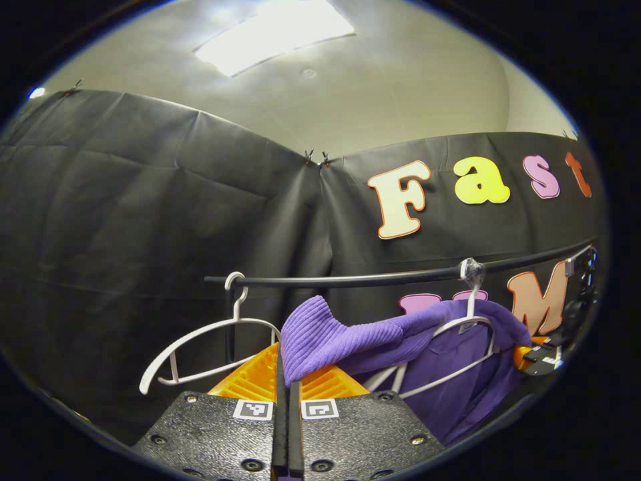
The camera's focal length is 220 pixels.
What's nearer the camera in this picture, the surface at (391, 189) or the surface at (244, 349)?
the surface at (244, 349)
what's the real distance the surface at (463, 263) to the surface at (177, 276)
Measure in m.
0.549 metres
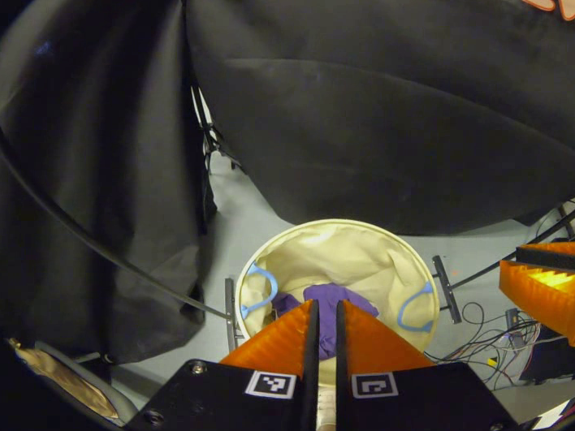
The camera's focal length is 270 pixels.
What's nearer the camera in this picture, the surface at (301, 171) or the surface at (427, 68)?
the surface at (427, 68)
what's the real distance the surface at (283, 56) to the surface at (301, 171)
Measure in m.
0.318 metres
